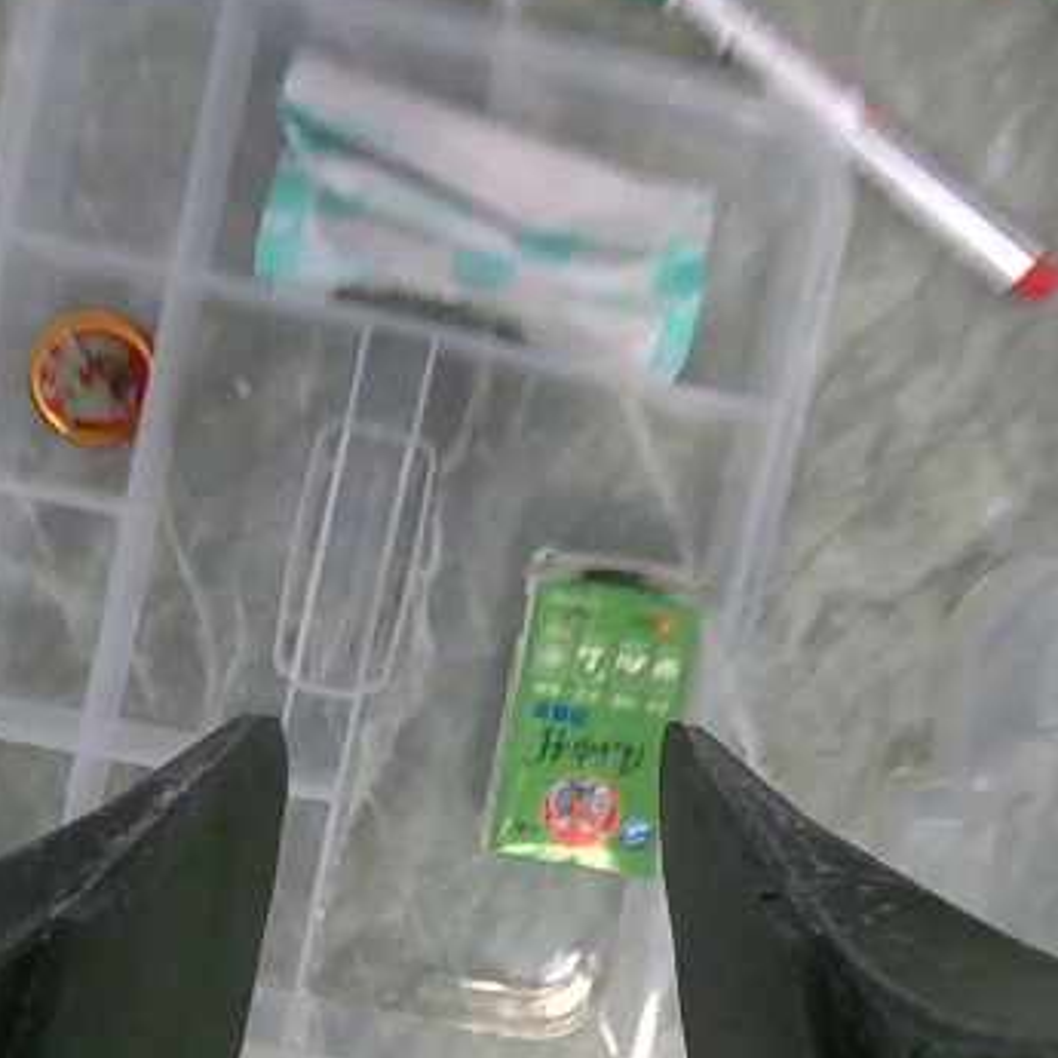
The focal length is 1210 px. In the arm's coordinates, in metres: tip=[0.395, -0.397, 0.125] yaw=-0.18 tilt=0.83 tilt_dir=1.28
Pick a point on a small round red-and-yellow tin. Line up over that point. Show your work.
Small round red-and-yellow tin: pixel (96, 357)
Spot straight below the gripper: (476, 668)
Error right in the picture ≈ -0.073 m
Error up in the picture ≈ 0.063 m
Picture right, in the arm's axes = (cos(yaw), sin(yaw)) = (cos(-0.18), sin(-0.18)) = (0.984, -0.179)
Picture up, in the arm's axes = (-sin(yaw), cos(yaw)) = (0.179, 0.984)
Move = error right × picture right + error up × picture up = -0.073 × (0.984, -0.179) + 0.063 × (0.179, 0.984) = (-0.061, 0.075) m
New position = tip + move = (0.395, -0.397) + (-0.061, 0.075) = (0.334, -0.322) m
Distance to move = √((-0.061)² + 0.075²) = 0.097 m
Lined up already (within 0.02 m)? 0.097 ≥ 0.02, so no
